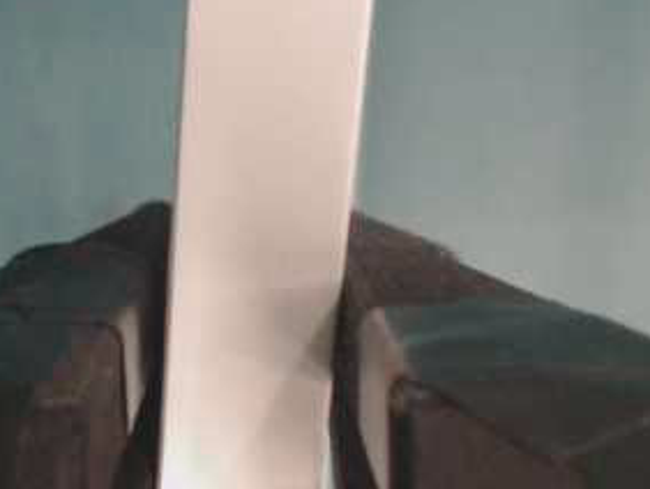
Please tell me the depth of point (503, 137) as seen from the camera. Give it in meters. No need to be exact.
0.38 m

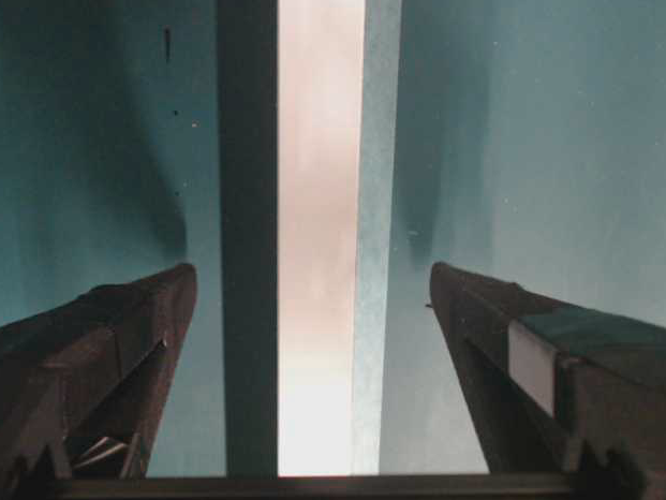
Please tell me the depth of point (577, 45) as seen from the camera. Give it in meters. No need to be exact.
0.16 m

